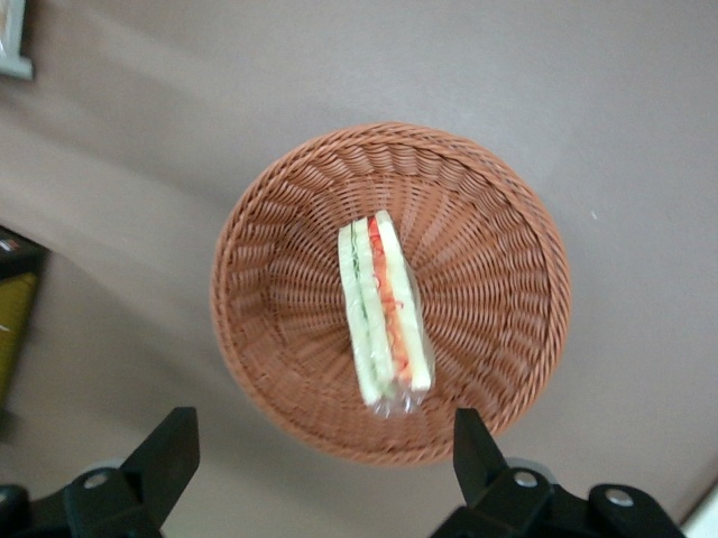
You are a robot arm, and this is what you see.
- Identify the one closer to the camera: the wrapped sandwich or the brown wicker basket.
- The wrapped sandwich is closest.
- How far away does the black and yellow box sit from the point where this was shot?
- 399 millimetres, roughly.
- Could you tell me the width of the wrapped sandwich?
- 54 millimetres or so.
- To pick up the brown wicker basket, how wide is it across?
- Close to 290 millimetres.
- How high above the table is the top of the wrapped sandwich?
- It reaches 131 millimetres.
